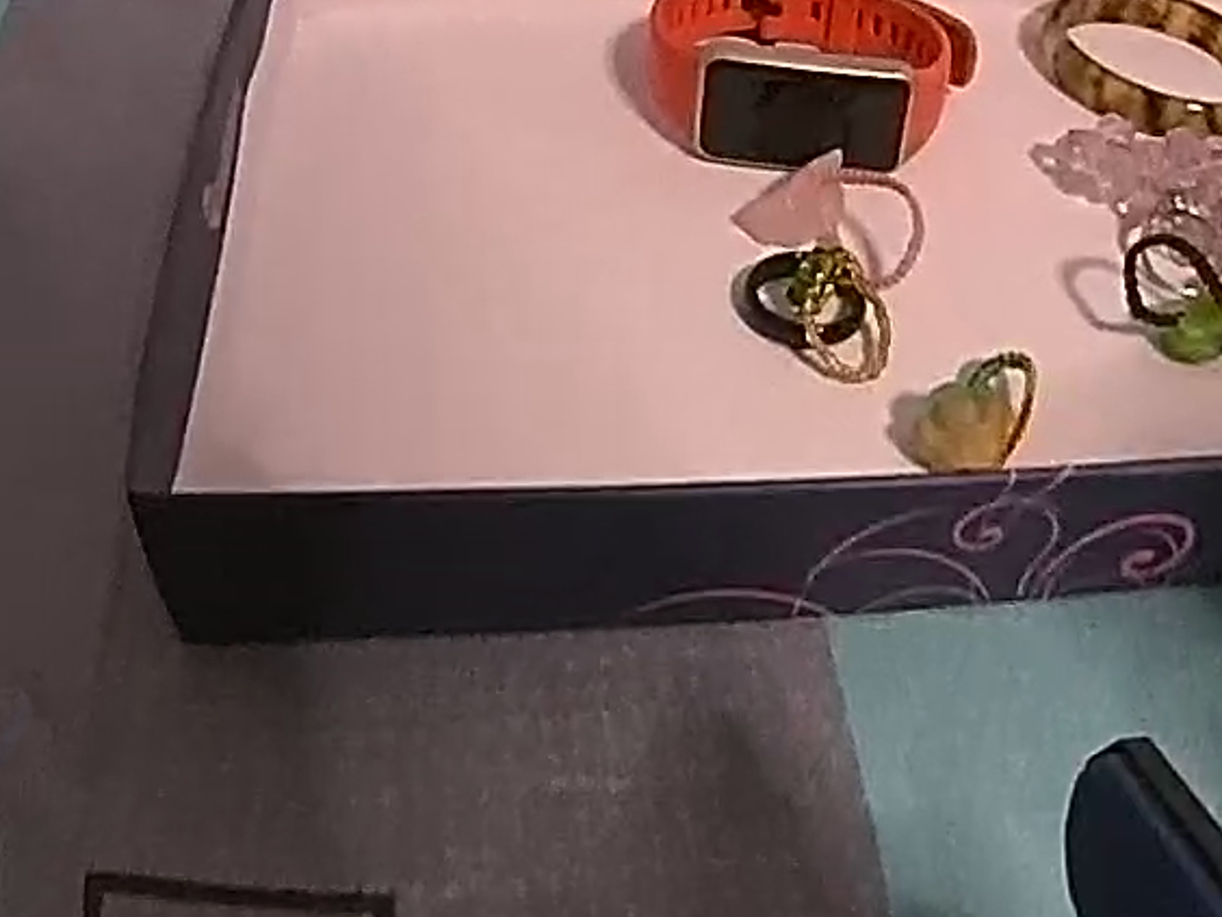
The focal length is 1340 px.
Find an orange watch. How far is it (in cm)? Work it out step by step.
Pixel: (772, 66)
Edges: (651, 48), (949, 89)
Apparent size = sqrt((949 - 651)**2 + (89 - 48)**2) = 301 px
Physical size ~ 6.1 cm
Depth = focal length * physical size / apparent size = 1340 * 6.1 / 301 = 27.2 cm
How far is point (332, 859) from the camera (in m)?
0.16
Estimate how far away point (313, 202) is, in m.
0.26
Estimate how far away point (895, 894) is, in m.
0.16
